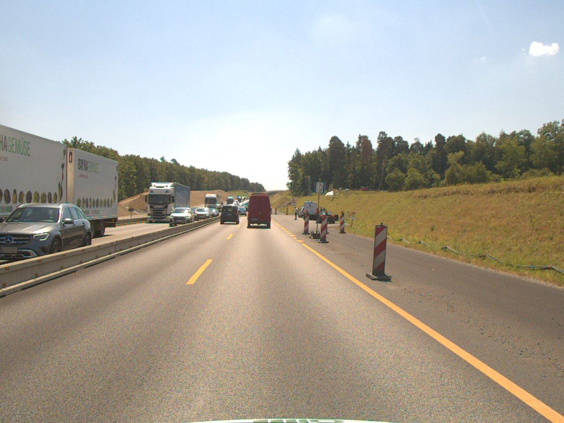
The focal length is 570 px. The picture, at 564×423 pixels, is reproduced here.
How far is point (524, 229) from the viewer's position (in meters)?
23.8

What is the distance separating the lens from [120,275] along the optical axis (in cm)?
1310

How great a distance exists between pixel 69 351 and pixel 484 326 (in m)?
5.43

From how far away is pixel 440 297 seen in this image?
10561 millimetres

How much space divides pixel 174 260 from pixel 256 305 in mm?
8454

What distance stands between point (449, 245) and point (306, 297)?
61.6 ft

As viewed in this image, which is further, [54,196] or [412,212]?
[412,212]

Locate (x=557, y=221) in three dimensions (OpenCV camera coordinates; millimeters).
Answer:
(10676, 358, 22333)

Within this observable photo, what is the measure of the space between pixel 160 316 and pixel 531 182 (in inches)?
1022

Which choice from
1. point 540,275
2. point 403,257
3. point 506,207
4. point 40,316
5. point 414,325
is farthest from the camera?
point 506,207

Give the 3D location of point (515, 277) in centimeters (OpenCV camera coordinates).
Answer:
(570, 155, 1409)

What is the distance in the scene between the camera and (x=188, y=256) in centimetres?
1885

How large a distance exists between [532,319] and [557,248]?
41.4 ft

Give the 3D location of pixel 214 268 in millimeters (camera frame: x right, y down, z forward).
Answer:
(-1815, 1440, 15206)

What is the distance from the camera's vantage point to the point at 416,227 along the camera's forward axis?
122 feet

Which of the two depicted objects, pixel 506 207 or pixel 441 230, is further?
pixel 441 230

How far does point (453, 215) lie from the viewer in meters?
34.2

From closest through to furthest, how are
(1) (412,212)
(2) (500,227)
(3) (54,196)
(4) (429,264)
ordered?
1. (4) (429,264)
2. (3) (54,196)
3. (2) (500,227)
4. (1) (412,212)

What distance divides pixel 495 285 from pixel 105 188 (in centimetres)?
2271

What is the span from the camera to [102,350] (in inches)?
246

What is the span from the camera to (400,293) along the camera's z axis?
1099cm

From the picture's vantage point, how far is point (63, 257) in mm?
12841

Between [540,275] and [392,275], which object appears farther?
[540,275]
